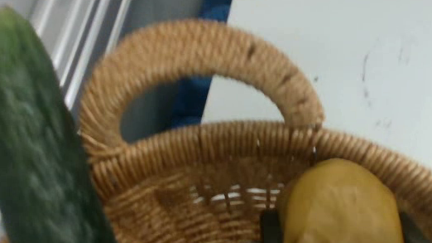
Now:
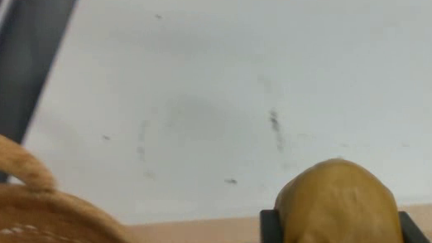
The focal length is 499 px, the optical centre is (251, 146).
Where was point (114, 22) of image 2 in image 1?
out of view
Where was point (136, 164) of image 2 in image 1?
[363, 112]
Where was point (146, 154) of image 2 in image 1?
[375, 98]
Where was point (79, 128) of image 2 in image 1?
hidden
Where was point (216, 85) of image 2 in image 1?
out of view
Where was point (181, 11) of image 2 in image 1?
out of view
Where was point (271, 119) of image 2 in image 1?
out of view
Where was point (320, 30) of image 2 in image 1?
out of view
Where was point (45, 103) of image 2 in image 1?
hidden
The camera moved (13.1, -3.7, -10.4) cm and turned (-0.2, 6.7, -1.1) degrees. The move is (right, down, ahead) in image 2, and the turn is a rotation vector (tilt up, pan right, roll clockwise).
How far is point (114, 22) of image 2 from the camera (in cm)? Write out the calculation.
Match in image 1: out of view, so can't triangulate
Estimated depth ≈ 49.2 cm
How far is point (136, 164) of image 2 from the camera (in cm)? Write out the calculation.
Match in image 1: (363, 112)
Lens distortion: small
With the camera's turn undone = (363, 112) rotated by (0.2, -6.7, 1.1) degrees = (304, 112)
Shift in x = 304 − 136 = 168 px
Pixels from centre = 304 − 251 = 53 px
Depth = (focal length × move right − pixels from centre × move ahead) / shift = (499 × 13.1 − 53 × (-10.4)) / 168 = (6536.9 − (-551.2)) / 168 = 7088.1 / 168 = 42.2 cm
